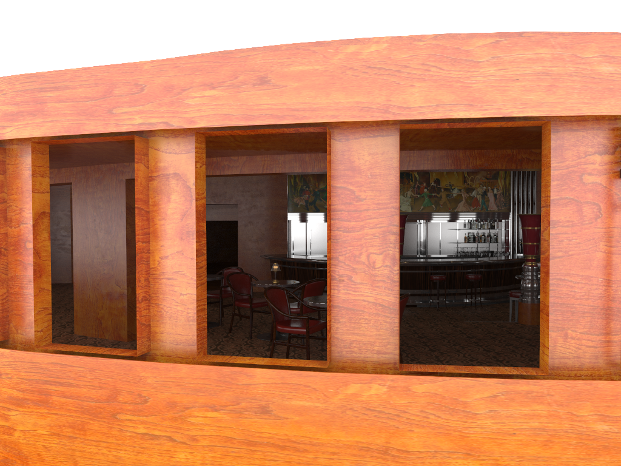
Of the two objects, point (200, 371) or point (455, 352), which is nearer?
point (200, 371)

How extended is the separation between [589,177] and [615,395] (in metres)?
1.25

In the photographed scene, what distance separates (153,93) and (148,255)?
1.06 meters

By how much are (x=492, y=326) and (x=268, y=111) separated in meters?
5.79

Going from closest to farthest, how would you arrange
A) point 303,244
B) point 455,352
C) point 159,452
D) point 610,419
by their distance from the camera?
point 610,419, point 159,452, point 455,352, point 303,244

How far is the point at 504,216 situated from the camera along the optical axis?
1509cm

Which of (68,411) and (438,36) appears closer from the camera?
(68,411)

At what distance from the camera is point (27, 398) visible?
3.72 meters

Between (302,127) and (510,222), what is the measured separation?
12986 millimetres

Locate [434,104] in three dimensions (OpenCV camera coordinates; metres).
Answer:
(0.70, -0.77, 3.03)

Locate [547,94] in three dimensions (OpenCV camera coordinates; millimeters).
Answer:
(1304, -801, 2960)

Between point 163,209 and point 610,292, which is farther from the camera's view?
point 163,209

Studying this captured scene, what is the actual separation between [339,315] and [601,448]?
1634 millimetres

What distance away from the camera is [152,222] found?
11.9ft

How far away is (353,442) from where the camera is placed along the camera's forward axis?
3154mm

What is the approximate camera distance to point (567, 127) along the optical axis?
3.17m

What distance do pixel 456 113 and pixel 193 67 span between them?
1.60 metres

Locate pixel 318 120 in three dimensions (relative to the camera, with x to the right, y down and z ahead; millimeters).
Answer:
(44, -699, 3134)

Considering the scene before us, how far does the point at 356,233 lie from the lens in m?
3.33

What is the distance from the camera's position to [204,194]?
3.50 meters

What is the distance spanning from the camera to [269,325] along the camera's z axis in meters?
7.88

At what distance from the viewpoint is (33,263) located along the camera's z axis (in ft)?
13.0

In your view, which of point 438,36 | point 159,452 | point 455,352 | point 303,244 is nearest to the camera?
point 159,452
